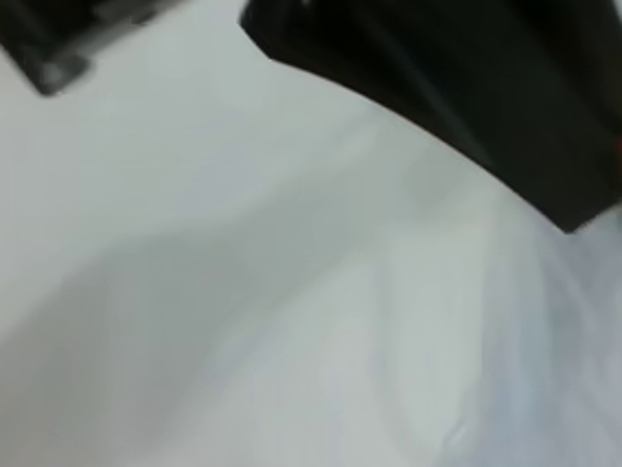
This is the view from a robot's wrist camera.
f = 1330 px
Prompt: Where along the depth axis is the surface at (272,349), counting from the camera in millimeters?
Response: About 477 mm

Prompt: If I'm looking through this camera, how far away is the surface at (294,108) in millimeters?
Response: About 542 mm

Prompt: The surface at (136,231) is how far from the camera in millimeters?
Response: About 567 mm

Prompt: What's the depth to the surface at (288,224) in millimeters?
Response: About 507 mm

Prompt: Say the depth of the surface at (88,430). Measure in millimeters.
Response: About 524 mm

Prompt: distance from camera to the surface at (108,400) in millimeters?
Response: About 525 mm

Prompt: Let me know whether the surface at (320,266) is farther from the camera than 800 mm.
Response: No

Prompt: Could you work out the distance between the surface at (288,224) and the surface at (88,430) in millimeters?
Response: About 113 mm

